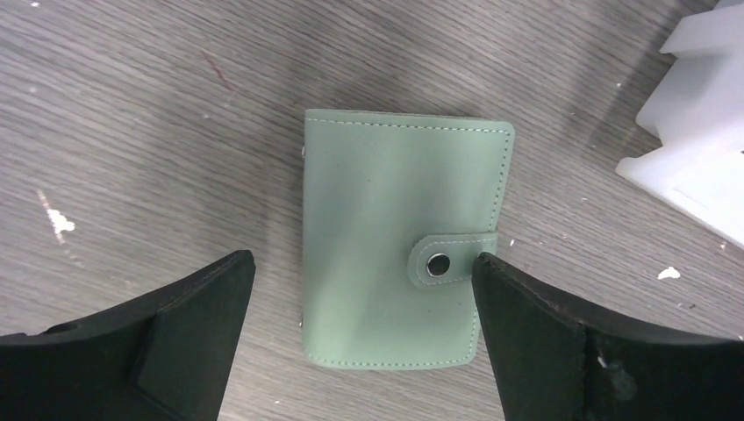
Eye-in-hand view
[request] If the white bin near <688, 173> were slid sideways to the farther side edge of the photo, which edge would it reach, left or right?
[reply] left
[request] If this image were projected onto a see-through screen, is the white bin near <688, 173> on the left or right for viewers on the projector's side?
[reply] right
